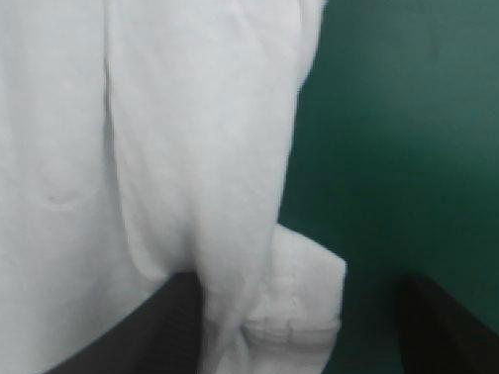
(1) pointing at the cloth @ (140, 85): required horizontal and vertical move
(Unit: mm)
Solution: You'd go 34 mm to the left and 56 mm up.
